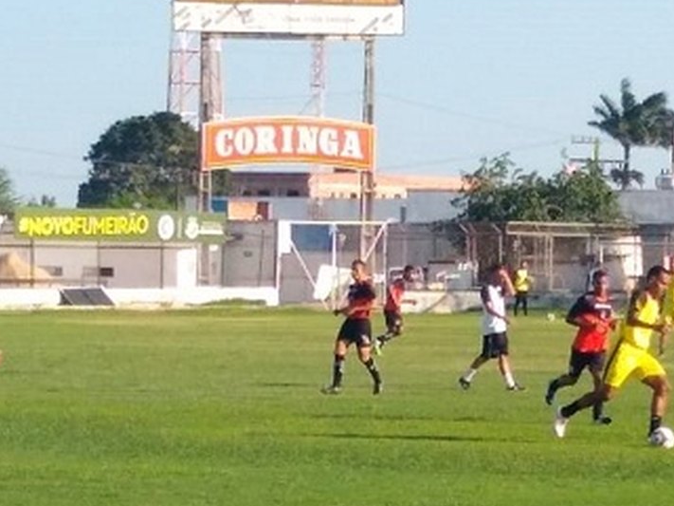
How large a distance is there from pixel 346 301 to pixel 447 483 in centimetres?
1377

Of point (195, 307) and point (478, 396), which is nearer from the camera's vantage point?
point (478, 396)

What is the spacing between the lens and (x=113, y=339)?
4877 cm

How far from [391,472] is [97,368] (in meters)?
17.6

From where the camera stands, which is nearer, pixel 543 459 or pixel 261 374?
pixel 543 459

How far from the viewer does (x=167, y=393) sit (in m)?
30.1

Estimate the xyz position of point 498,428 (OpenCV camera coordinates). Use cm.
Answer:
(168, 183, 2434)

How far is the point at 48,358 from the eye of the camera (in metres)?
39.7

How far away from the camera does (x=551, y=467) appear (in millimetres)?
19711

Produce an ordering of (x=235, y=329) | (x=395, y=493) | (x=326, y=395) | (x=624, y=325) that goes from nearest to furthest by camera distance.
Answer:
(x=395, y=493)
(x=624, y=325)
(x=326, y=395)
(x=235, y=329)

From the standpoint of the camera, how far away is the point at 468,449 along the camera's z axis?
21.5m

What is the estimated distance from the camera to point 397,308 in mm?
40669

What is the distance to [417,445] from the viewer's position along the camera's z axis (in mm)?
21868

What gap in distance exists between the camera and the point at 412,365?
126 feet

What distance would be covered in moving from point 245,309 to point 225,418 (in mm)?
49617

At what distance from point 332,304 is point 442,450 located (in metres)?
53.7

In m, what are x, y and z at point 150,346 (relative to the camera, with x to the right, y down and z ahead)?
(-3.58, 1.80, 44.99)

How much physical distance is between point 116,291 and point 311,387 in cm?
4594

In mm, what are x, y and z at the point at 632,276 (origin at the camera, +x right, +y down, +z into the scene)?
(9694, 776, 76561)

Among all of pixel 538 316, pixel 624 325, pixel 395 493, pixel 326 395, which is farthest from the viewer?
pixel 538 316

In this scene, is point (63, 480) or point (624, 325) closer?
point (63, 480)

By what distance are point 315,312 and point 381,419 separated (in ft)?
154

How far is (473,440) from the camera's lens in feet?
73.9
